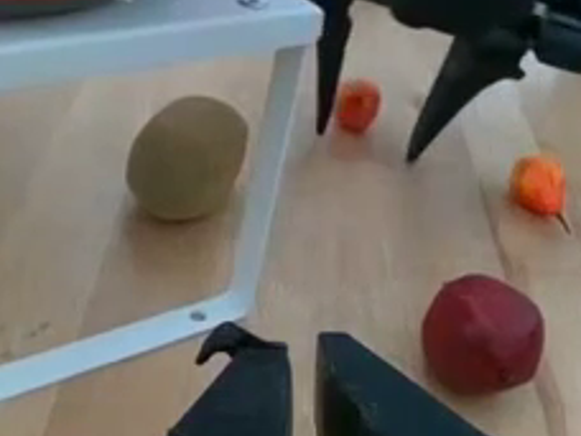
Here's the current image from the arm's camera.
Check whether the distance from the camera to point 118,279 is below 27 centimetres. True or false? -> False
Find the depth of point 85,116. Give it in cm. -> Roughly 44.9 centimetres
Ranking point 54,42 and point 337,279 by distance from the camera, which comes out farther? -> Point 337,279
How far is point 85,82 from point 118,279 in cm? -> Roughly 17.6 centimetres
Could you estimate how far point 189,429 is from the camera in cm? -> Roughly 7.7 centimetres
